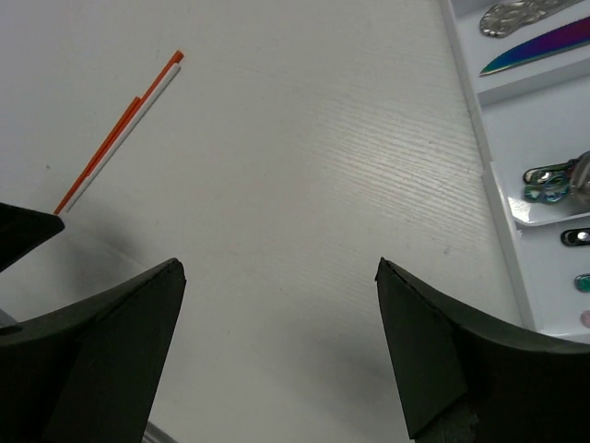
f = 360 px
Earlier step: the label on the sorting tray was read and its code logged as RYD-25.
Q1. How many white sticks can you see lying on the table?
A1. There is one white stick on the table.

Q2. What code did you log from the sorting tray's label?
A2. The code logged from the label was RYD-25.

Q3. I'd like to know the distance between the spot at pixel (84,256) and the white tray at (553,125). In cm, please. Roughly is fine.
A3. 50

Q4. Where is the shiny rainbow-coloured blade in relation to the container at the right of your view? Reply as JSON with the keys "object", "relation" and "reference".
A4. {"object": "rainbow-coloured blade", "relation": "in", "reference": "white tray"}

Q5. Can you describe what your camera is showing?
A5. A pale tabletop seen past dark gripper fingers, with a few thin orange and white sticks at the upper left and a white compartmented tray of small shiny items at the right.

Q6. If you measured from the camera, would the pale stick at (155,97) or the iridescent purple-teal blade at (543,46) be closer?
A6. iridescent purple-teal blade

